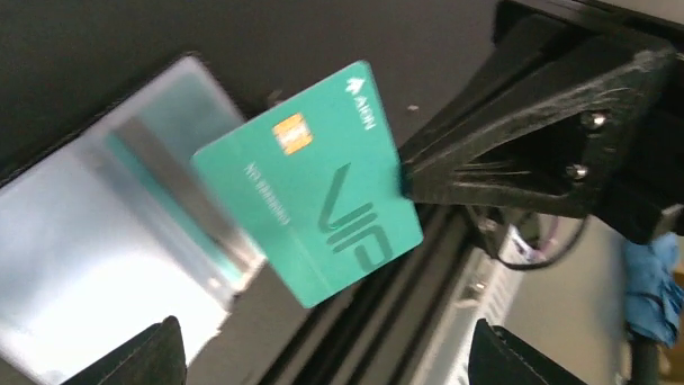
Prompt: Are the gripper fingertips closer than 27 centimetres to the card holder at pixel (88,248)? Answer yes or no.
Response: Yes.

Prompt: Are the gripper fingertips closer than 3 centimetres to the teal credit card? Answer yes or no.
Response: No.

